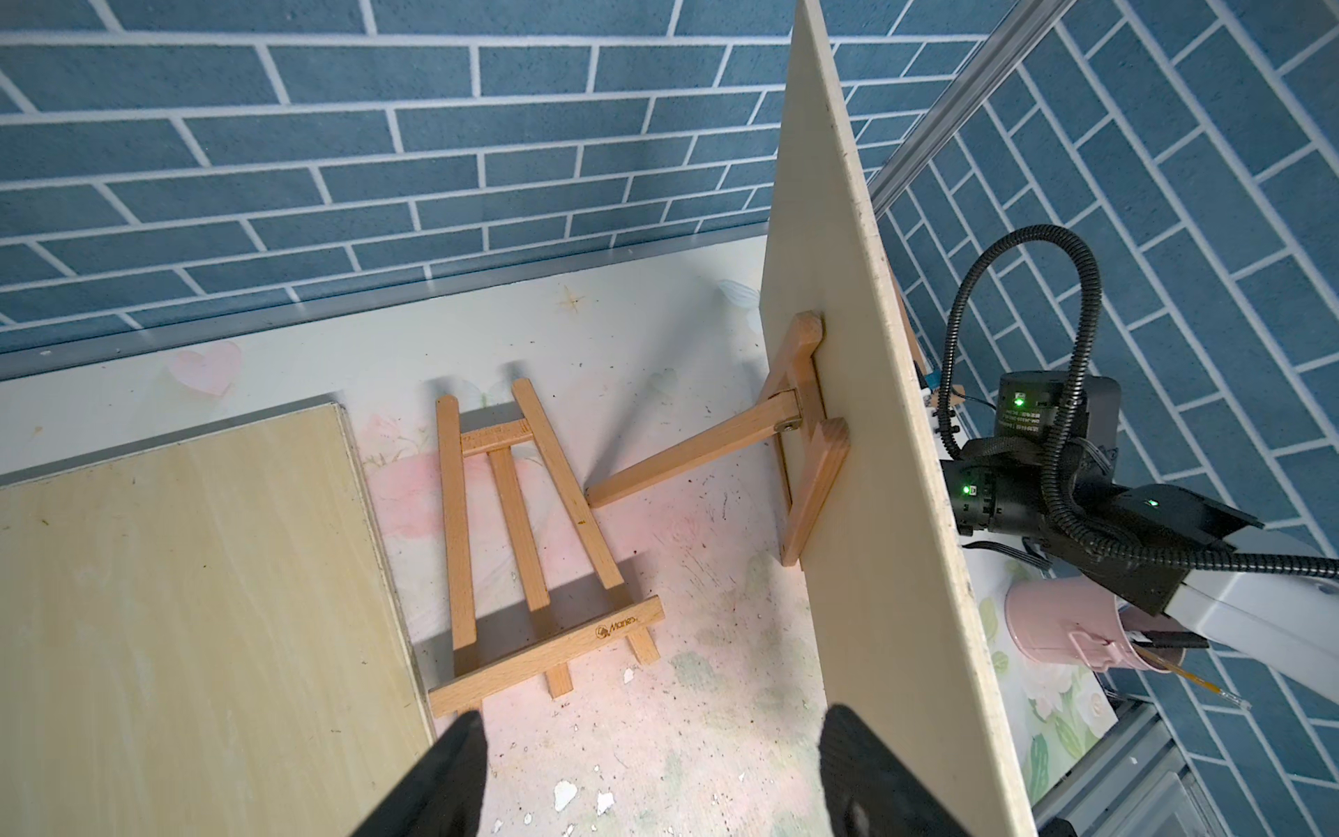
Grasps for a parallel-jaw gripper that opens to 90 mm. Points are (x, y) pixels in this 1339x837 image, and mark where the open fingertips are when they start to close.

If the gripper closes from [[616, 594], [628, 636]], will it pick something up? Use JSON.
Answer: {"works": false, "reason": "off_balance"}

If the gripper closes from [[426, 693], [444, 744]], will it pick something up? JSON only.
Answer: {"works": false, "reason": "off_balance"}

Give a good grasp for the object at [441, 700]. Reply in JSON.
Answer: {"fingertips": [[544, 624], [560, 675]]}

